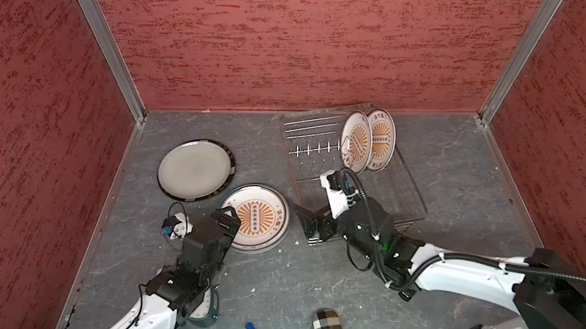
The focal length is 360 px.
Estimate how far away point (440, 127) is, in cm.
122.5
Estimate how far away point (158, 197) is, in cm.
102.2
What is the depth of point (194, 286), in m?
0.631
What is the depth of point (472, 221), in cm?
99.8
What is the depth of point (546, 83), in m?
1.002
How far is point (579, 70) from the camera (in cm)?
88.3
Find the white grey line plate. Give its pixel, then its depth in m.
(198, 169), 1.057 m
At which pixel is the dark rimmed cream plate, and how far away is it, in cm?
(192, 170), 105.6 cm
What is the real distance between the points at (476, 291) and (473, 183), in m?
0.609
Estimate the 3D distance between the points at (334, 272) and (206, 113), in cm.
69.5
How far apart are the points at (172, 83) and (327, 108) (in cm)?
52.1
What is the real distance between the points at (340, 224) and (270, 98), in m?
0.637
